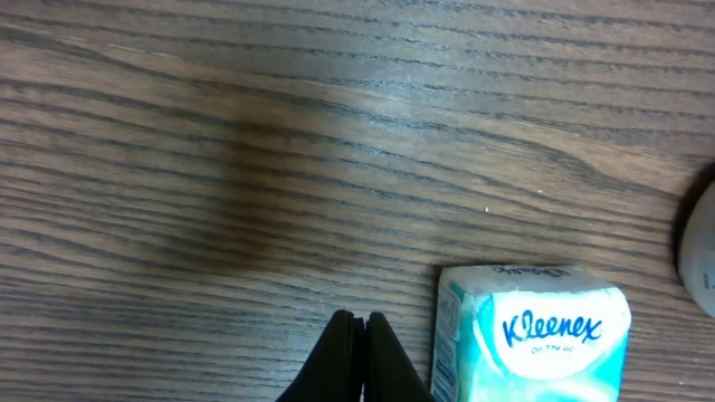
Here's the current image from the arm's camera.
Query: Is point (626,130) set back farther from the camera than point (129,29)?
Result: Yes.
Query: depth of point (667,24)
[m] Leave out the unit.
Result: 0.116
Query: How far is point (129,29) away from point (626,130), in m? Leave out the unit.
Result: 0.156
